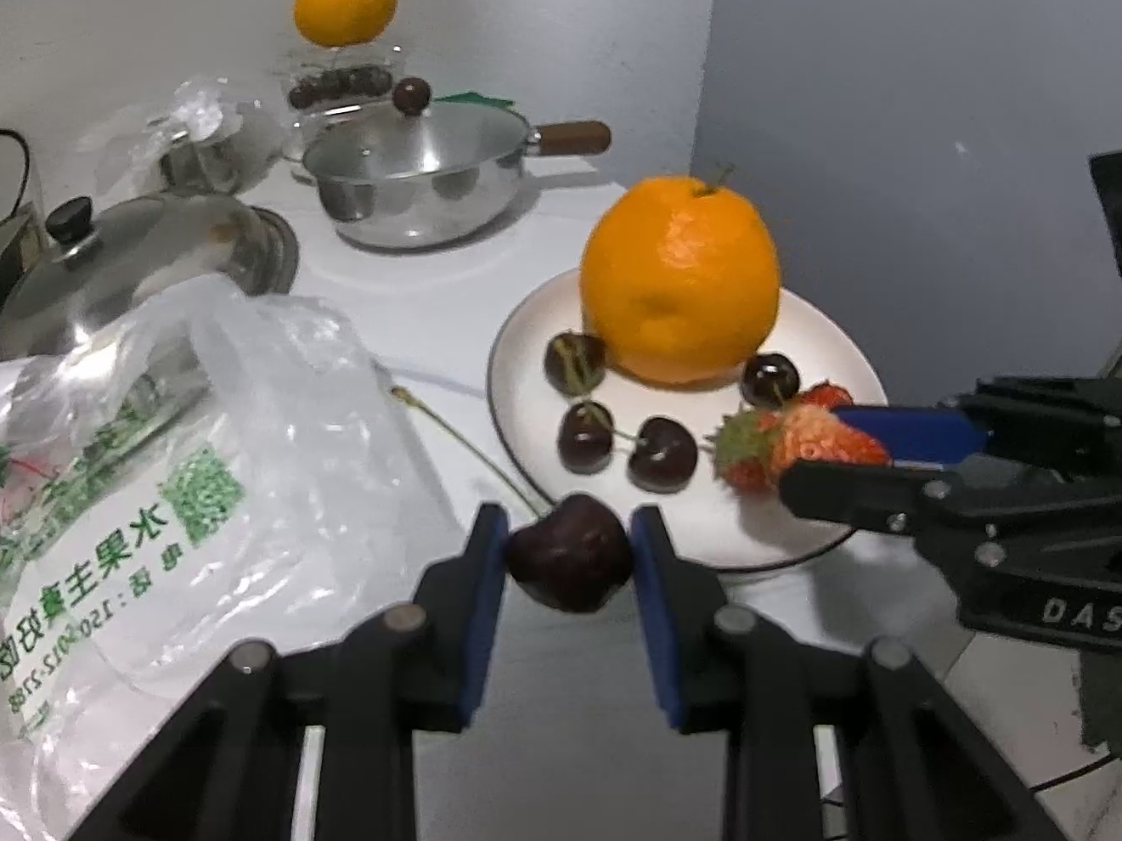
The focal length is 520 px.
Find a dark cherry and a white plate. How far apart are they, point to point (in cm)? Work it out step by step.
Dark cherry: pixel (664, 454), depth ≈ 19.4 cm
White plate: pixel (726, 531), depth ≈ 19.5 cm
Difference across the image ≈ 4.1 cm
Depth difference = 19.5 - 19.4 = 0.1 cm
Straight-line distance = sqrt(difference across the image^2 + depth difference^2) = sqrt(4.1^2 + 0.1^2) = 4.1 cm
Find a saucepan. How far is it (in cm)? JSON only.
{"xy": [433, 189], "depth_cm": 30.0}
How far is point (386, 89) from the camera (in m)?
0.41
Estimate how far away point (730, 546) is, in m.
0.19
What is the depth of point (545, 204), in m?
0.40
